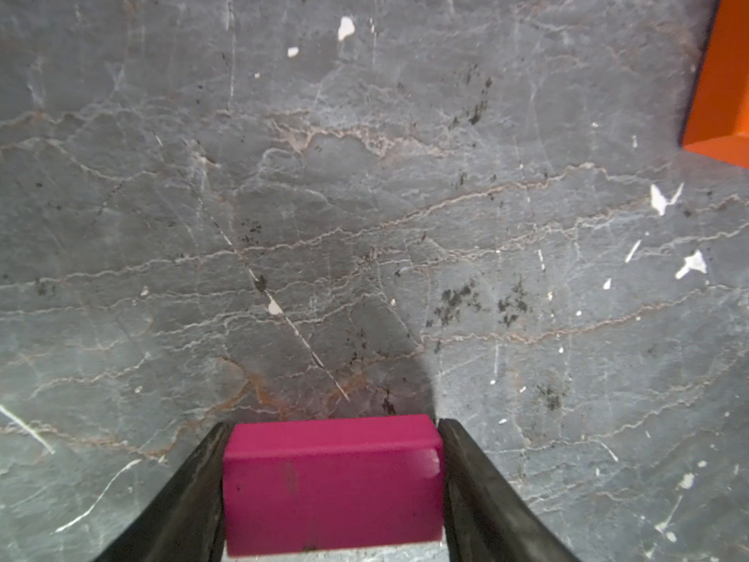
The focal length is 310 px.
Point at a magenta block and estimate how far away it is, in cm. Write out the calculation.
Position in the image: (324, 483)
Edges: (223, 491), (443, 479)
Size in the image = sqrt((443 - 223)^2 + (491 - 479)^2) = 220 px
Real size: about 5.9 cm
Distance = focal length * real size / size in the image = 310 * 5.9 / 220 = 8.3 cm
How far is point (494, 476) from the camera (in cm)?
7.1
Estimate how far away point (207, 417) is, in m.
0.095
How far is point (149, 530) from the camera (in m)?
0.058
